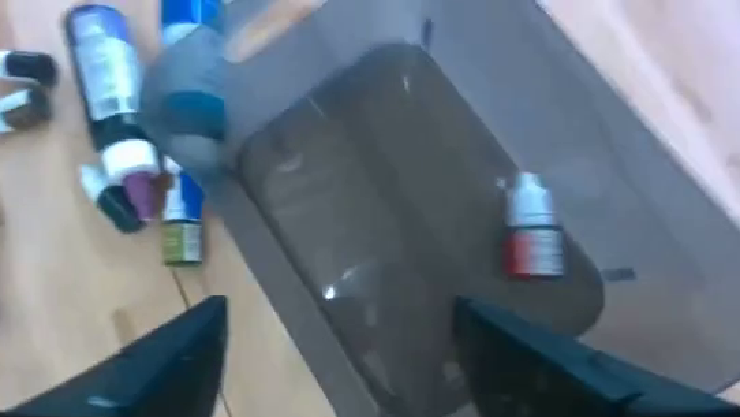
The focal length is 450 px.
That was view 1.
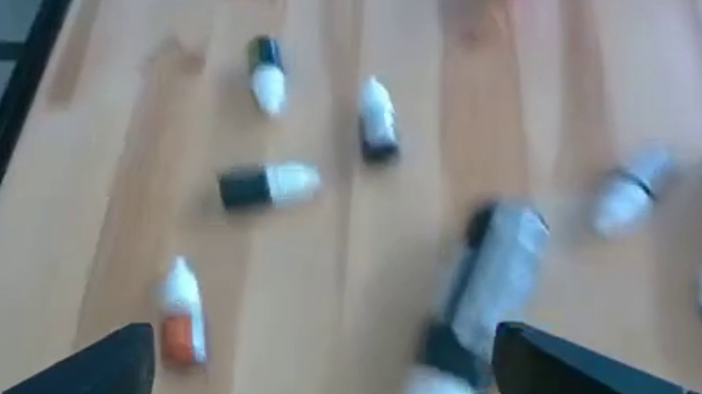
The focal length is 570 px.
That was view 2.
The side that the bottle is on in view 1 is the left.
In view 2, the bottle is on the left.
